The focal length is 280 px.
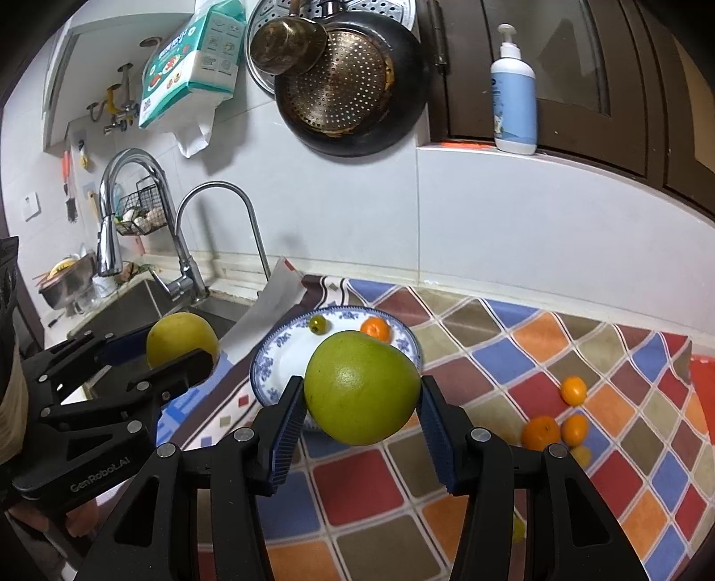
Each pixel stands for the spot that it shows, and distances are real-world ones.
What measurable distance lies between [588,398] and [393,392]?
32.0cm

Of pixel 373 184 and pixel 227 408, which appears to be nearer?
pixel 227 408

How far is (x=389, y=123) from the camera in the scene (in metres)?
0.280

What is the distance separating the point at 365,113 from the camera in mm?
271

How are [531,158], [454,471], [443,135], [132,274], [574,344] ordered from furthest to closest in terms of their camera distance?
[132,274], [443,135], [574,344], [531,158], [454,471]

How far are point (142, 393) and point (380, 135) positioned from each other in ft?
1.148

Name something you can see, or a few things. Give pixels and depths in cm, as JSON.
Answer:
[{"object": "small green fruit", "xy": [317, 323], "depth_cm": 39.1}, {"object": "plate", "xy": [267, 357], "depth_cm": 35.5}, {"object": "brighter green apple", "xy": [362, 385], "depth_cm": 9.3}, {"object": "chequered mat", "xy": [514, 357], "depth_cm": 32.3}]

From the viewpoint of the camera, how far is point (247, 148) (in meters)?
0.407

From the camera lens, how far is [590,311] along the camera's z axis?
0.996 ft

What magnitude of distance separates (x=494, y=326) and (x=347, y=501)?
0.294 m

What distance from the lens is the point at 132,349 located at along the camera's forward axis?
134mm

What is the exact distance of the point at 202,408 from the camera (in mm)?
296

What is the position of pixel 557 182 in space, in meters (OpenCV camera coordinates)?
(0.243, -0.155, 0.251)

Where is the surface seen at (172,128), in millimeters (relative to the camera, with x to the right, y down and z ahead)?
(-365, -346, 352)

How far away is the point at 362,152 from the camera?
331 millimetres

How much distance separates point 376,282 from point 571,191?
31.7cm

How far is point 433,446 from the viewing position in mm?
83

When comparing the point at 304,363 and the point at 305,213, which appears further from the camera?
the point at 305,213
